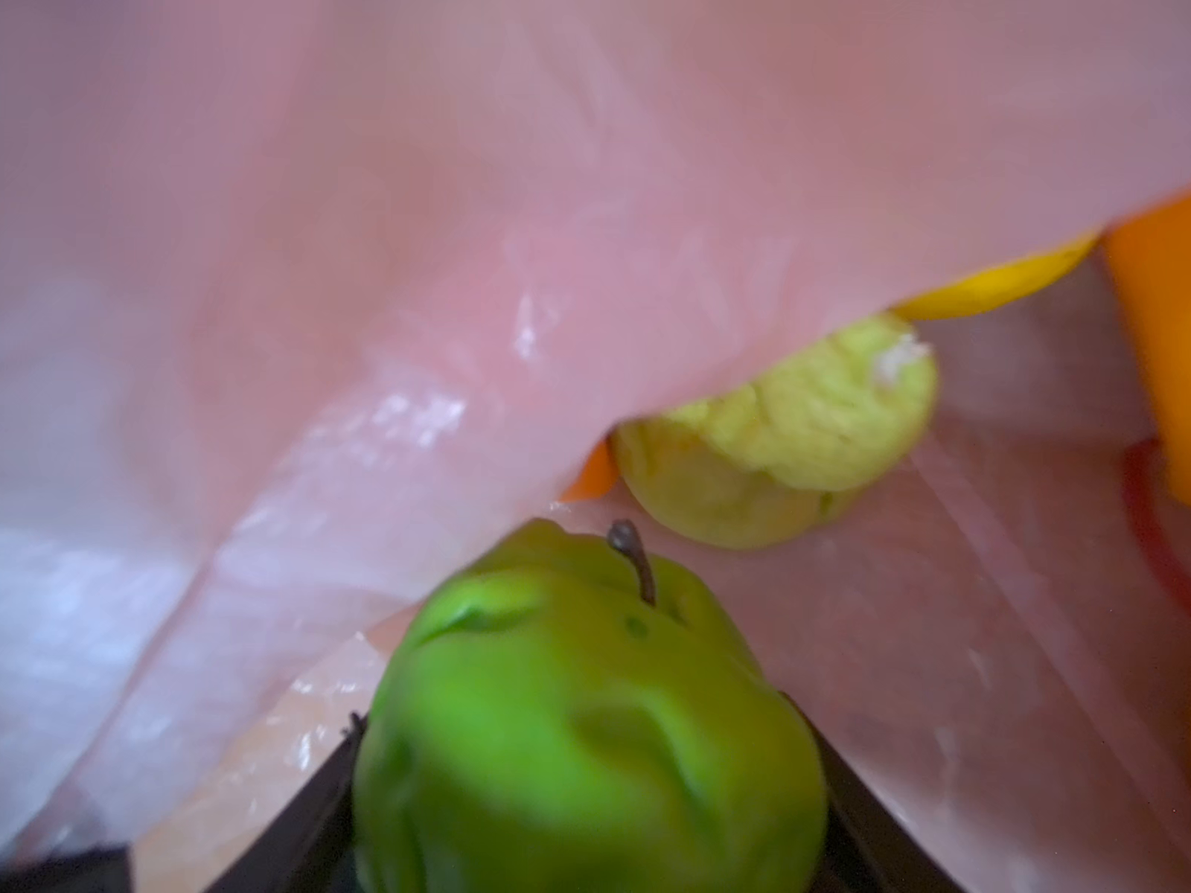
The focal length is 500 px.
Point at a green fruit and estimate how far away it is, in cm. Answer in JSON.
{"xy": [582, 696], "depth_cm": 6.0}
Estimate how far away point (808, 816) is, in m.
0.063
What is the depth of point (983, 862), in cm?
12.4
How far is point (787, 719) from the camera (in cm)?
6.8
